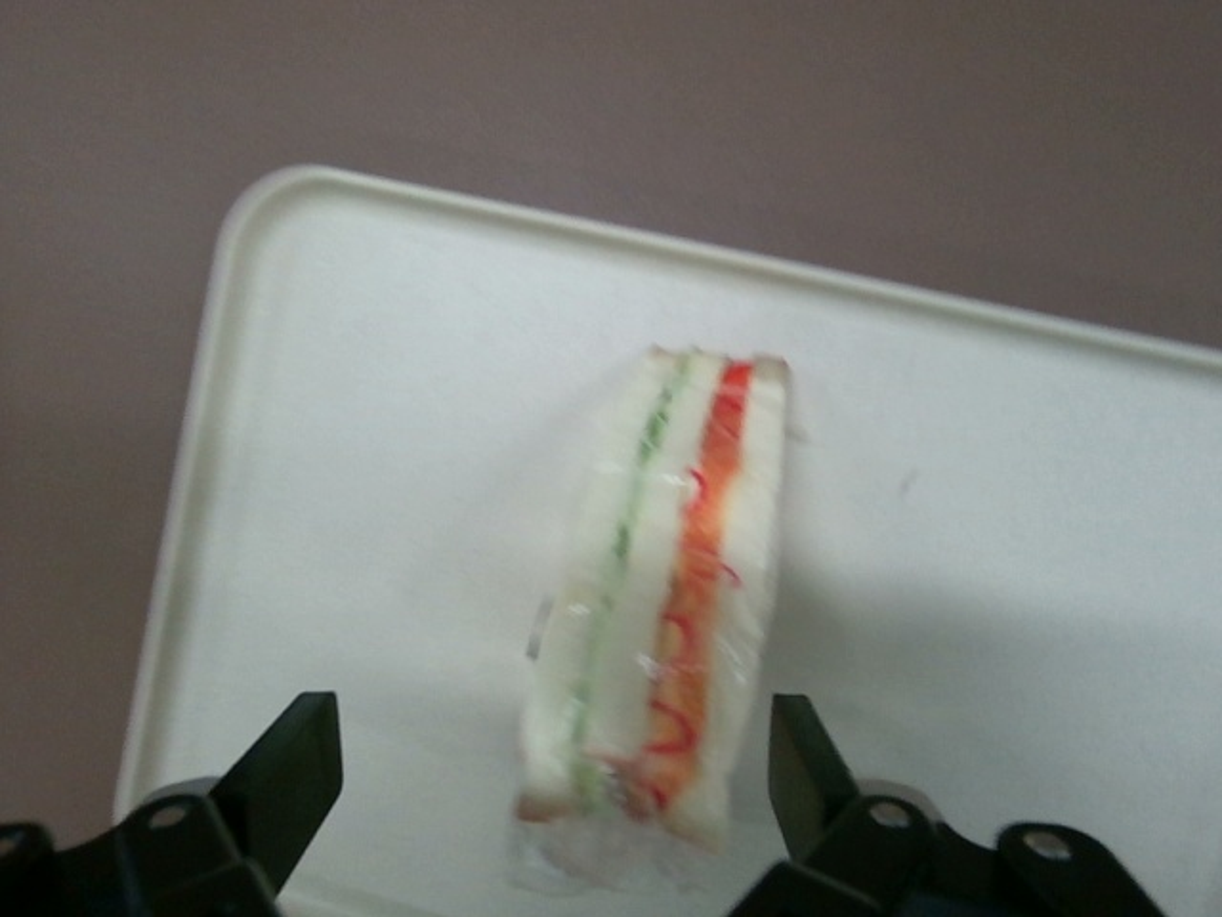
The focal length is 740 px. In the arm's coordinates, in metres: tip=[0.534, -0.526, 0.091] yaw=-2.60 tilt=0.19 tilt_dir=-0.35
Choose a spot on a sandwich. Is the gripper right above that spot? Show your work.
Sandwich: pixel (667, 619)
Going straight down, the gripper lands at: (580, 671)
Error right in the picture ≈ 0.022 m
Error up in the picture ≈ 0.014 m
Picture right, in the arm's axes = (cos(yaw), sin(yaw)) = (cos(-2.60), sin(-2.60)) = (-0.857, -0.516)
Picture up, in the arm's axes = (-sin(yaw), cos(yaw)) = (0.516, -0.857)
Move = error right × picture right + error up × picture up = 0.022 × (-0.857, -0.516) + 0.014 × (0.516, -0.857) = (-0.012, -0.023) m
Goal = tip + move = (0.534, -0.526) + (-0.012, -0.023) = (0.522, -0.549) m
Length of the move = √((-0.012)² + (-0.023)²) = 0.026 m
Lined up (within 0.02 m)? 0.026 ≥ 0.02, so no
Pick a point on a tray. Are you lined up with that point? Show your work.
Tray: pixel (384, 480)
Going straight down, the gripper lands at: (580, 671)
Error right in the picture ≈ -0.079 m
Error up in the picture ≈ 0.047 m
Picture right, in the arm's axes = (cos(yaw), sin(yaw)) = (cos(-2.60), sin(-2.60)) = (-0.857, -0.516)
Picture up, in the arm's axes = (-sin(yaw), cos(yaw)) = (0.516, -0.857)
Move = error right × picture right + error up × picture up = -0.079 × (-0.857, -0.516) + 0.047 × (0.516, -0.857) = (0.092, 0.000) m
Goal = tip + move = (0.534, -0.526) + (0.092, 0.000) = (0.626, -0.526) m
Length of the move = √(0.092² + 0.000²) = 0.092 m
Lined up (within 0.02 m)? 0.092 ≥ 0.02, so no
